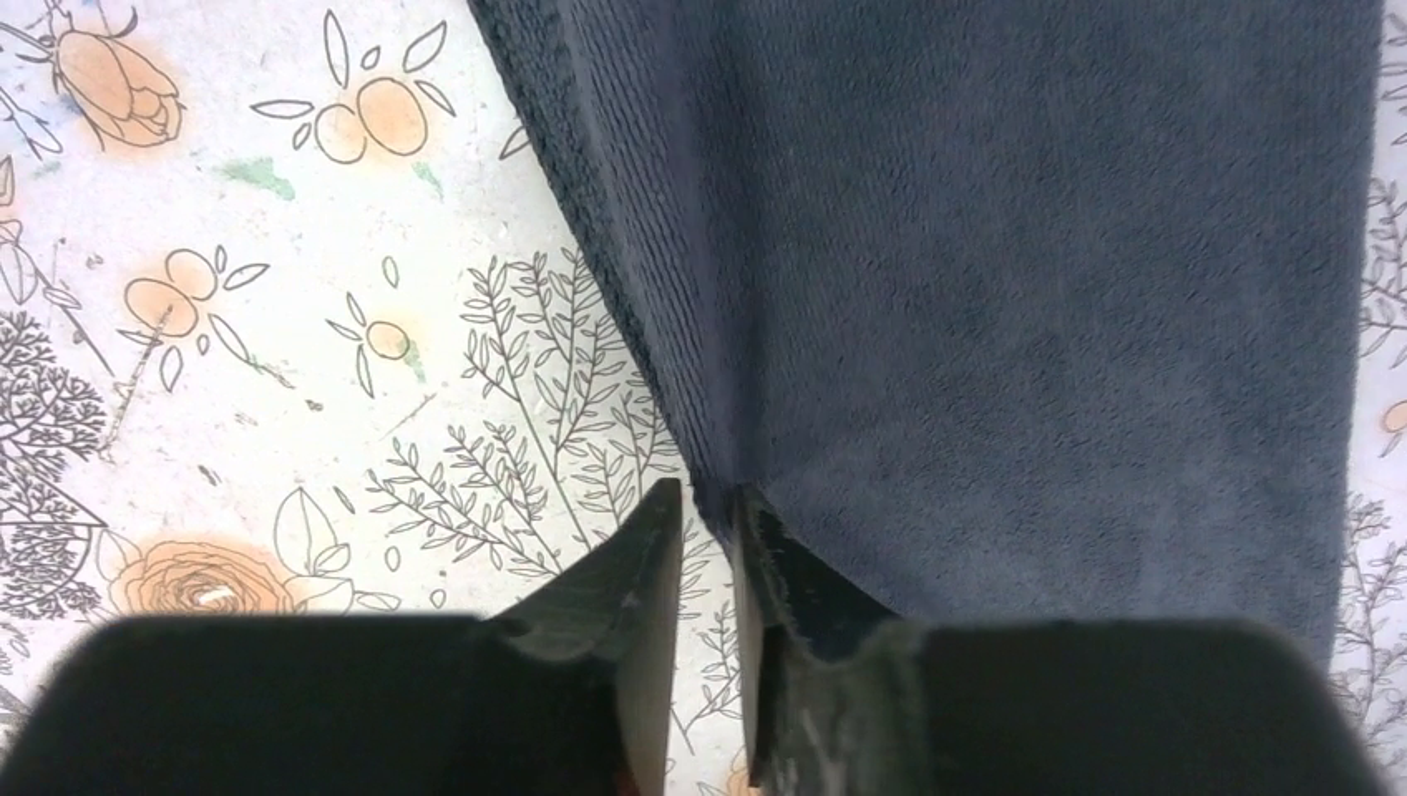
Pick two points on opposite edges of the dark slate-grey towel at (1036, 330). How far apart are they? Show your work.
True span ≈ 15.8 cm
Endpoints: (623, 330), (1354, 330)
Span in the image = 1354 - 623 = 731 px
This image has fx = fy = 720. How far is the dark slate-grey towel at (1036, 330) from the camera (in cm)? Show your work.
Distance = focal length × true span / span in the image = 720 × 15.8 / 731 = 15.6 cm
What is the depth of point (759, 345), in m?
0.153
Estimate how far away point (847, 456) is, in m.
0.167
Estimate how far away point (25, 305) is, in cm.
13.6
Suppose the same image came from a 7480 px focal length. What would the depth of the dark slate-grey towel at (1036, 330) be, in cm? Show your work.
Distance = focal length × true span / span in the image = 7480 × 15.8 / 731 = 161.7 cm
